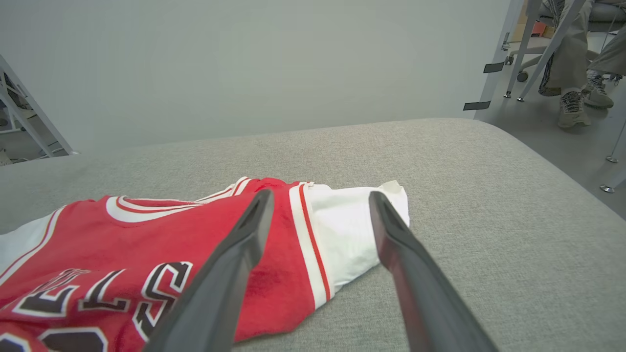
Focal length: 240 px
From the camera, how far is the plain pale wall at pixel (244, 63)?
55.0 cm

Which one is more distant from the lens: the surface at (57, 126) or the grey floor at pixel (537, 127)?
The grey floor at pixel (537, 127)

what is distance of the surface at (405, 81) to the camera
57.3 cm

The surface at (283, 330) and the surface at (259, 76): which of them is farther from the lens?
The surface at (259, 76)

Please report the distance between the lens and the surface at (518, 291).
17.4 cm

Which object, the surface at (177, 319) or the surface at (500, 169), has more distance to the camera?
The surface at (500, 169)

